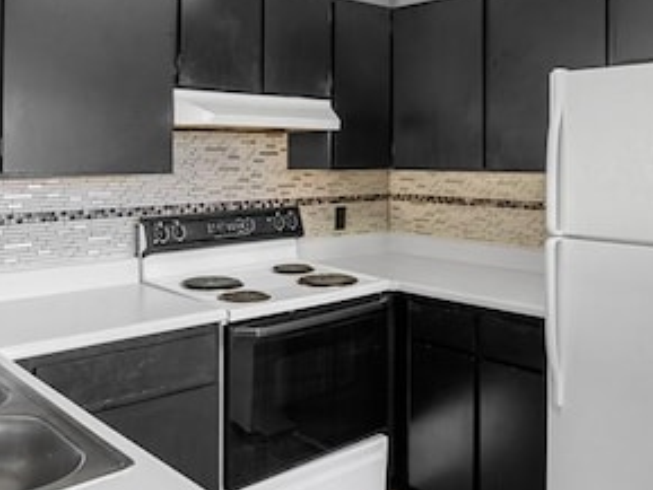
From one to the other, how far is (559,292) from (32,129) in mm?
1792

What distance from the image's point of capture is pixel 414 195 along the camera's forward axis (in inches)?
156

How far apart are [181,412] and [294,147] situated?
1.40m

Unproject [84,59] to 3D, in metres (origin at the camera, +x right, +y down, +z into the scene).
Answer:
(-0.83, -0.64, 2.50)

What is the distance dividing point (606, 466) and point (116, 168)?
1884 millimetres

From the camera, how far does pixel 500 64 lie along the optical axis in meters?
3.11

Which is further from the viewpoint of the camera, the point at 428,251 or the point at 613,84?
the point at 428,251

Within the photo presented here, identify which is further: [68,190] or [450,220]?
[450,220]

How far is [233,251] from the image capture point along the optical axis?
132 inches

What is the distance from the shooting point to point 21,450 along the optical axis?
5.26ft

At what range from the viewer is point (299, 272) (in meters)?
3.36

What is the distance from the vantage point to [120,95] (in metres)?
2.59

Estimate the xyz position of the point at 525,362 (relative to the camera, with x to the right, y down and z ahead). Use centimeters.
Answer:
(71, 41, 271)

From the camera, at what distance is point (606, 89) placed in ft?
7.32

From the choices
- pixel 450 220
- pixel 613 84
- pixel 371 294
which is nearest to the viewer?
pixel 613 84

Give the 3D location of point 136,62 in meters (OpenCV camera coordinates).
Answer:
(-0.69, -0.67, 2.62)

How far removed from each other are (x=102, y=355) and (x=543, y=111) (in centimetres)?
191

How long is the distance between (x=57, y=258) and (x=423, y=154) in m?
1.69

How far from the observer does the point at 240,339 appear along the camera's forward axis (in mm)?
2626

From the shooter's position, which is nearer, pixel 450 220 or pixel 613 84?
pixel 613 84

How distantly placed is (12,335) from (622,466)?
1863 mm

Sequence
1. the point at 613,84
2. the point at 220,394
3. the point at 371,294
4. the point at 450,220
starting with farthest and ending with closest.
the point at 450,220 > the point at 371,294 > the point at 220,394 > the point at 613,84

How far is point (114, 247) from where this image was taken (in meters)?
2.98
